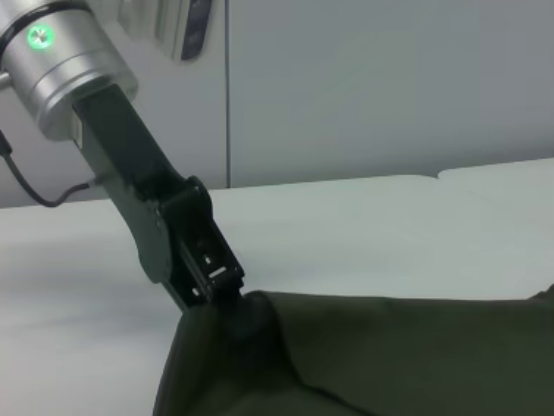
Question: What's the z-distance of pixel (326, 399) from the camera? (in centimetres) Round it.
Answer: 44 cm

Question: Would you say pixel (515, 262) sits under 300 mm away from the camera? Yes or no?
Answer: no

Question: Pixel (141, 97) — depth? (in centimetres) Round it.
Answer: 82 cm

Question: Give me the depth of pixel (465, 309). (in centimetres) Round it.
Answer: 54 cm

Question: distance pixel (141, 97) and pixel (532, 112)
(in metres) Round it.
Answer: 0.44 m

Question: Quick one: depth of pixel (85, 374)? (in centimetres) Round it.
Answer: 48 cm

